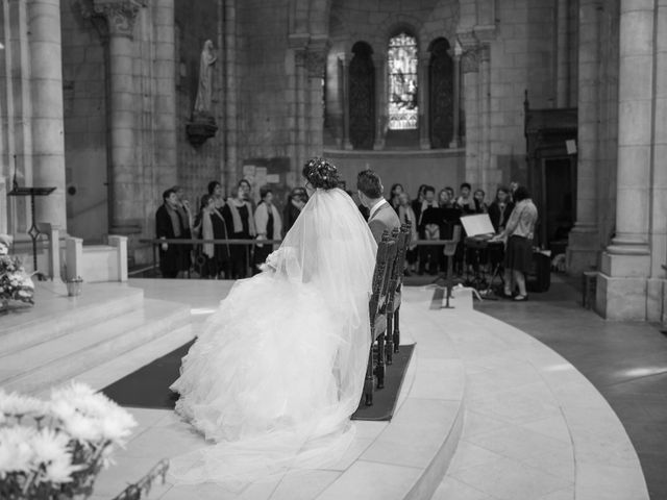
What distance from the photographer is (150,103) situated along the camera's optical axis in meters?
13.4

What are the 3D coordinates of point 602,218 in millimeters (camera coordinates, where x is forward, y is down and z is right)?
(11750, -498, 4221)

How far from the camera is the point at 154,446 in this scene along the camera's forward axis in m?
3.87

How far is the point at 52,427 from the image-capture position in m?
1.76

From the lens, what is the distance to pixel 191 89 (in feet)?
53.5

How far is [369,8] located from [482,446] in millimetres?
19762

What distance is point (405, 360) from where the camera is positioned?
560 centimetres

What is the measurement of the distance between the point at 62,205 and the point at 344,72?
14.3 meters

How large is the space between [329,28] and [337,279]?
18377 millimetres

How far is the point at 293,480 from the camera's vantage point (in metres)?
3.36

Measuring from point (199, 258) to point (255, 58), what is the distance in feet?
29.1

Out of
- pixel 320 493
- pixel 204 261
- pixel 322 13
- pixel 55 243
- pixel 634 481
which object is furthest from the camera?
pixel 322 13

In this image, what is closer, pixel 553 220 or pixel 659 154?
pixel 659 154

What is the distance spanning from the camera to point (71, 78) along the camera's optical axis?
13.4 m

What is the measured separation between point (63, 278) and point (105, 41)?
6.04 m

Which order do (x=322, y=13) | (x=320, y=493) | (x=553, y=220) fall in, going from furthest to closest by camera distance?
(x=322, y=13)
(x=553, y=220)
(x=320, y=493)

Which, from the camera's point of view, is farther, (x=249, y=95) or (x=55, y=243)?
(x=249, y=95)

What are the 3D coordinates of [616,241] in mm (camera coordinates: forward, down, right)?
(9078, -107, 3426)

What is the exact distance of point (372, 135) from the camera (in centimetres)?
2300

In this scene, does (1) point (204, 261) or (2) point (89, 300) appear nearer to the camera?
(2) point (89, 300)

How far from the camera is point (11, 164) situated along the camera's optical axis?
908 centimetres

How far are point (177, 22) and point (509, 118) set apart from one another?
24.9 ft

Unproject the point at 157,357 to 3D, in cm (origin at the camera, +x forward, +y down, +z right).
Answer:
(601, 86, -141)
